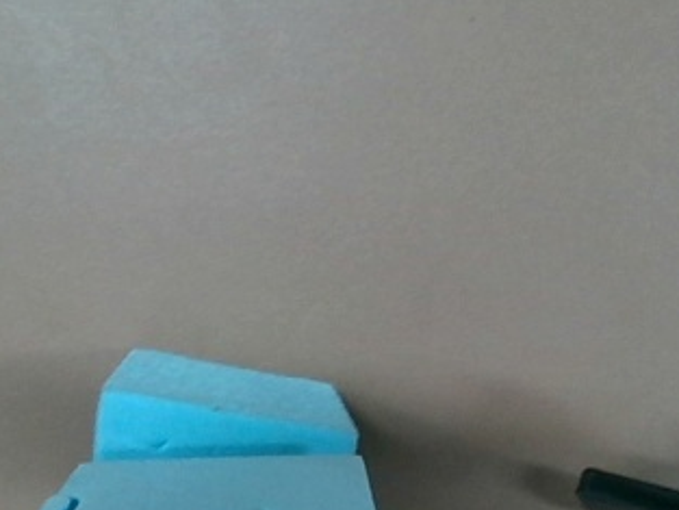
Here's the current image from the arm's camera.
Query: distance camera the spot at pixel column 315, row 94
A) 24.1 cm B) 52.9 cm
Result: A
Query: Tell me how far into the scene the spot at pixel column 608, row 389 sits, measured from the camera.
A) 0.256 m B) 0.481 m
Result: A
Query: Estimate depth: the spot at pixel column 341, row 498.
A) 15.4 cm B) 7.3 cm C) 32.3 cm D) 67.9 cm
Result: A
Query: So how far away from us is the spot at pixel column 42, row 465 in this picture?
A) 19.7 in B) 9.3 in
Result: B
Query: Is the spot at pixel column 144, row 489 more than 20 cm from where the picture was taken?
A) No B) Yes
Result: A
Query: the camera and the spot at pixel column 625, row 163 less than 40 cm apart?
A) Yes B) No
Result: A
